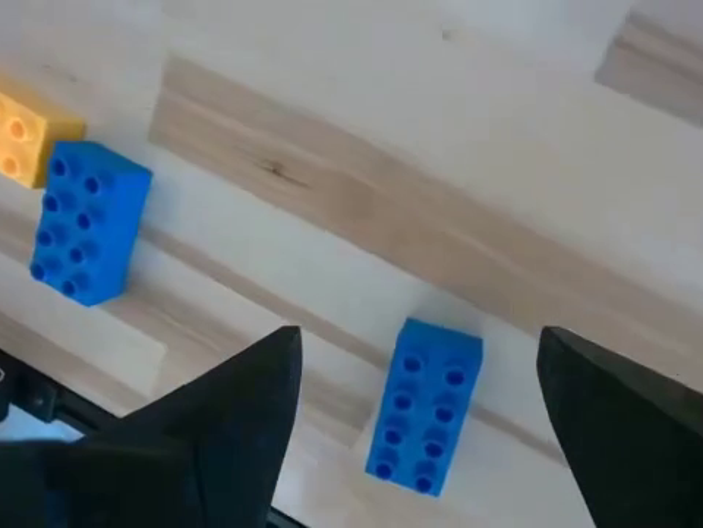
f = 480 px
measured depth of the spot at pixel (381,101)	6.9 inches
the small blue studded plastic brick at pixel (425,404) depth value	7.0 inches
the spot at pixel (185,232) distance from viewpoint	8.5 inches
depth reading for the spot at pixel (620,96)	6.0 inches
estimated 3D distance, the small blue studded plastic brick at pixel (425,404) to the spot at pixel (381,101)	4.5 inches
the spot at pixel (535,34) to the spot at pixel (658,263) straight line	3.6 inches
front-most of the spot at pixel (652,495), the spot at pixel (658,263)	the spot at pixel (652,495)
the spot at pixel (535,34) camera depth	6.1 inches
